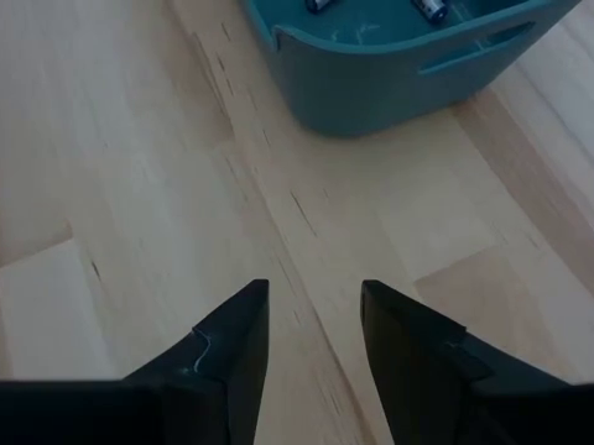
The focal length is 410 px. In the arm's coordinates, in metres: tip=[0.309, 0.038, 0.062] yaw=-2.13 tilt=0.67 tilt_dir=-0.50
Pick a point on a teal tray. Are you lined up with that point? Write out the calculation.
Teal tray: at (395, 62)
Going straight down, the gripper lands at: (306, 317)
Offset right in the image ≈ 0.031 m
Offset up in the image ≈ 0.079 m
Image right, in the arm's axes = (cos(yaw), sin(yaw)) = (cos(-2.13), sin(-2.13)) = (-0.531, -0.848)
Image up, in the arm's axes = (-sin(yaw), cos(yaw)) = (0.848, -0.531)
Move = offset right × image right + offset up × image up = 0.031 × (-0.531, -0.848) + 0.079 × (0.848, -0.531) = (0.051, -0.068) m
New position = tip + move = (0.309, 0.038) + (0.051, -0.068) = (0.360, -0.030) m
Distance to move = √(0.051² + (-0.068)²) = 0.085 m
Lined up (within 0.02 m)? 0.085 ≥ 0.02, so no
